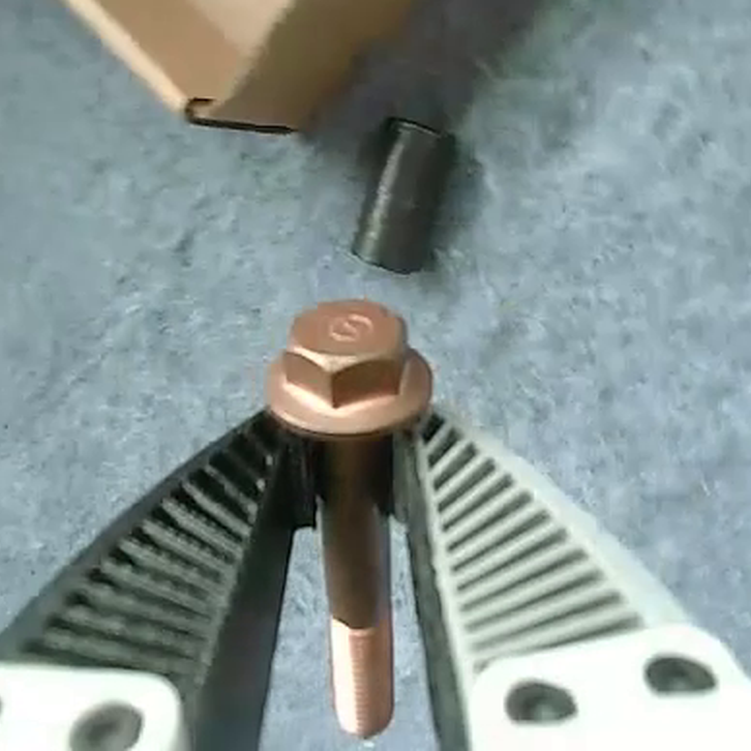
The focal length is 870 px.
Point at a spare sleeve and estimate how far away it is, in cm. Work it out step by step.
Position in the image: (407, 190)
Edges: (385, 270), (422, 121)
Apparent span = √((422 - 385)² + (270 - 121)²) = 154 px
Actual span ≈ 3.5 cm
Depth = focal length · actual span / apparent span = 870 · 3.5 / 154 = 19.8 cm
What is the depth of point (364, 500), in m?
0.115
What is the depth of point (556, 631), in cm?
8.1
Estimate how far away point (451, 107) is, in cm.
21.1
